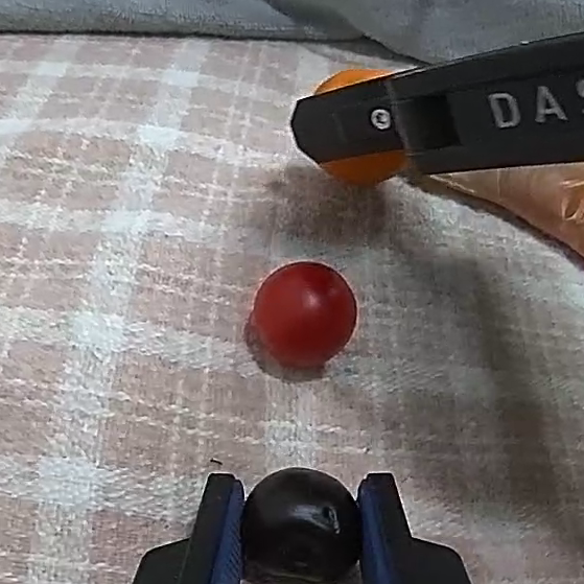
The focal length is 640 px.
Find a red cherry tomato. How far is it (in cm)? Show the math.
Position in the image: (304, 310)
Edge pixels: (262, 345), (346, 282)
Apparent span = √((346 - 262)² + (345 - 282)²) = 105 px
Actual span ≈ 2.5 cm
Depth = focal length · actual span / apparent span = 640 · 2.5 / 105 = 15.2 cm
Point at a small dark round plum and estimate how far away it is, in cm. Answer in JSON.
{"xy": [299, 528], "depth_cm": 11.3}
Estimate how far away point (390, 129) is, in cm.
14.4
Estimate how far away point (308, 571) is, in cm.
11.6
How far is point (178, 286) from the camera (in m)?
0.165
